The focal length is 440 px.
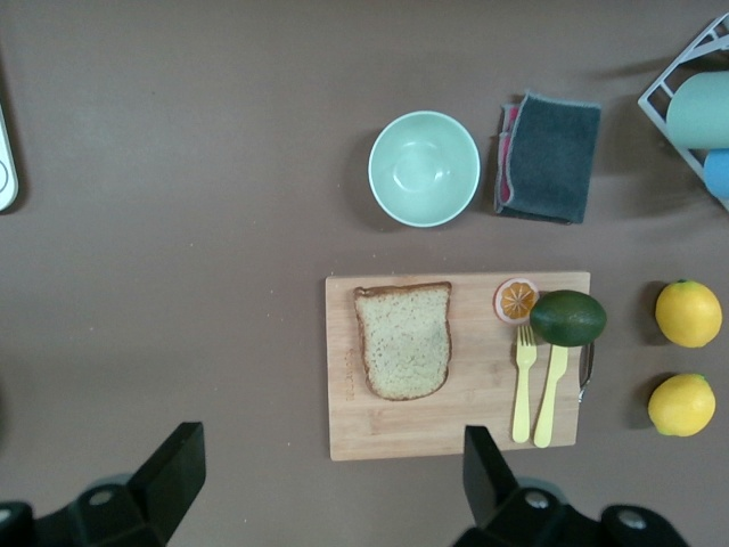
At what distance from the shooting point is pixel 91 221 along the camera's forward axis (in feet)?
1.628

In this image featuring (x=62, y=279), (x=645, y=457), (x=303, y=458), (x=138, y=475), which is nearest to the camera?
(x=138, y=475)

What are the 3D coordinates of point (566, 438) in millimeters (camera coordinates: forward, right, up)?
(585, 266, -218)

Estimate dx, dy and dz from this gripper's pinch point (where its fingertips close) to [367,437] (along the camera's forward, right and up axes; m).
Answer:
(0.397, 0.011, -0.146)

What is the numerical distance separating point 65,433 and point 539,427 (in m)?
0.597

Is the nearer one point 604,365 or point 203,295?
point 203,295

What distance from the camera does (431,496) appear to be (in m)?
0.596

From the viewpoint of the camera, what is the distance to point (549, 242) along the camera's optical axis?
0.546m

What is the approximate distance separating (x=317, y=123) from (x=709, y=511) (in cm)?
76.8

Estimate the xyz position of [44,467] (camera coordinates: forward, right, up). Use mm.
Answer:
(543, -401, -239)

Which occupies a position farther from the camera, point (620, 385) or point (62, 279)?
point (620, 385)

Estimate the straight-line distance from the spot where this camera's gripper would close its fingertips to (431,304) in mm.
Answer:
365

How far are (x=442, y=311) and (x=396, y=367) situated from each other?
8.8 cm

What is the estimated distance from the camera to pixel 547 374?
0.563 metres

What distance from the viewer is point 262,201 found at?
20.00 inches

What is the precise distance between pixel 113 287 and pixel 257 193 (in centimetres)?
20.3

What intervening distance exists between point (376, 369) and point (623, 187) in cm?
37.9

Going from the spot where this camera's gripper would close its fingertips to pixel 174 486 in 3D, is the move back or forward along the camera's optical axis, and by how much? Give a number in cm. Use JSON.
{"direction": "back", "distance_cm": 3.7}

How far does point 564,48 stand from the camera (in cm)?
50.5

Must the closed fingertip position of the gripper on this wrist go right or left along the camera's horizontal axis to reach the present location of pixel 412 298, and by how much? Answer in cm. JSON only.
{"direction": "right", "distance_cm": 6.4}

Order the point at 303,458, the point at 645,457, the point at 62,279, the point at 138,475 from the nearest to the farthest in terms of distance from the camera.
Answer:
the point at 138,475, the point at 62,279, the point at 303,458, the point at 645,457

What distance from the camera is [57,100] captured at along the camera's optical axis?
0.471m

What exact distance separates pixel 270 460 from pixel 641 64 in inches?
26.24

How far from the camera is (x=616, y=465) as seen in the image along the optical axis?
0.611 meters

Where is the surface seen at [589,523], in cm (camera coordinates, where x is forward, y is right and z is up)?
(10.3, 5.2, -5.8)

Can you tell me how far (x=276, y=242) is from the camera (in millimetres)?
518

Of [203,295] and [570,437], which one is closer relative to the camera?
[203,295]
